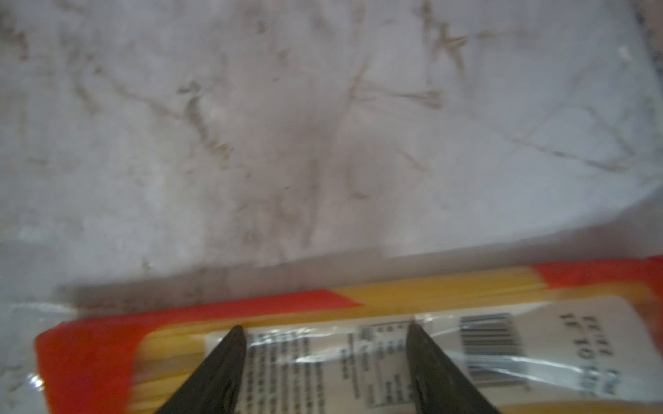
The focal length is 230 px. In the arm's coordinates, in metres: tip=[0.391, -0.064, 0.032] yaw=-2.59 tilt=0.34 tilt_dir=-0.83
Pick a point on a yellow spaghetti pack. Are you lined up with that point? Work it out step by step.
Yellow spaghetti pack: at (549, 332)
Spot straight below the gripper: (323, 337)
Error right in the image ≈ 0.084 m
Error up in the image ≈ 0.007 m
Image right, in the arm's axes = (cos(yaw), sin(yaw)) = (cos(-2.59), sin(-2.59)) = (-0.852, -0.524)
Image up, in the arm's axes = (-sin(yaw), cos(yaw)) = (0.524, -0.852)
Move = error right × image right + error up × image up = 0.084 × (-0.852, -0.524) + 0.007 × (0.524, -0.852) = (-0.068, -0.050) m
Goal = tip + move = (0.391, -0.064) + (-0.068, -0.050) = (0.323, -0.114) m
Length of the move = √((-0.068)² + (-0.050)²) = 0.084 m
Lined up (within 0.02 m)? 0.084 ≥ 0.02, so no
